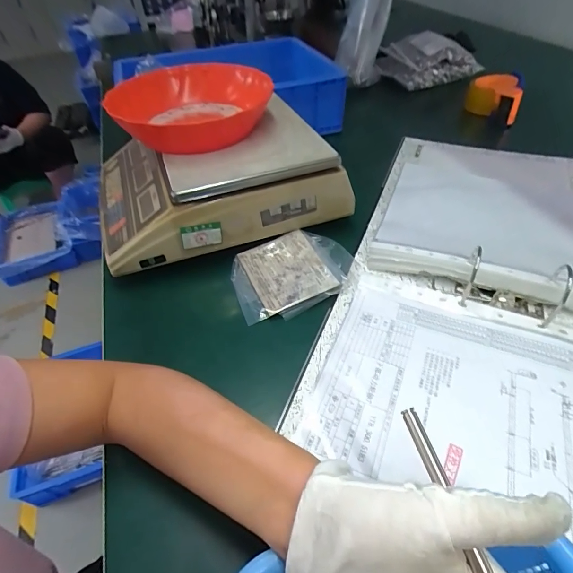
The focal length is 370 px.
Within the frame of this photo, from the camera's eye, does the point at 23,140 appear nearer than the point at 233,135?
No

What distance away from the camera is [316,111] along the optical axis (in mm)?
659

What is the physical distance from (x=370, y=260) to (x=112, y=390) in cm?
31.2

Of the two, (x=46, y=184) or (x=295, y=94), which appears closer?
(x=295, y=94)

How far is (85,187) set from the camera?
1.395 meters

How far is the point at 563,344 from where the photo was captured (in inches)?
14.11

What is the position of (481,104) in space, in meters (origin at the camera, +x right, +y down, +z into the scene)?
(0.385, -0.358, 0.719)

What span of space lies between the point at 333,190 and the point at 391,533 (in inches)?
15.01

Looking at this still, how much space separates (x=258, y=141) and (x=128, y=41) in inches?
34.46

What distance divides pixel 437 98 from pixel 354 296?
64.8cm

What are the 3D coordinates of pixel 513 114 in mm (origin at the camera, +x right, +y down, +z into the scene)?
(412, -312, 664)

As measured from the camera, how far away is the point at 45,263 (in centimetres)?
131.1

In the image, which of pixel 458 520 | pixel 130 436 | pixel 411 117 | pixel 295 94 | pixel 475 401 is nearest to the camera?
pixel 458 520

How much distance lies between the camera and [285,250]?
1.528 ft

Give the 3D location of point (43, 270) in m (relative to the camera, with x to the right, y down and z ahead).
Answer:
(-0.875, -0.057, 1.318)

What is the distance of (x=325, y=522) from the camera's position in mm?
172

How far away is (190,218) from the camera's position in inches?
16.26

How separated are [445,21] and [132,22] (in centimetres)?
104.5

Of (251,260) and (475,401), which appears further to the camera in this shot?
(251,260)

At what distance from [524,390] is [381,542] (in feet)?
0.813

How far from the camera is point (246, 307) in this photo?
1.371 ft

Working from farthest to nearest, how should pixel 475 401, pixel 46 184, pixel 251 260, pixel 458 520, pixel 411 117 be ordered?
pixel 46 184 → pixel 411 117 → pixel 251 260 → pixel 475 401 → pixel 458 520

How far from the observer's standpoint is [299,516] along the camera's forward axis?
0.179 metres
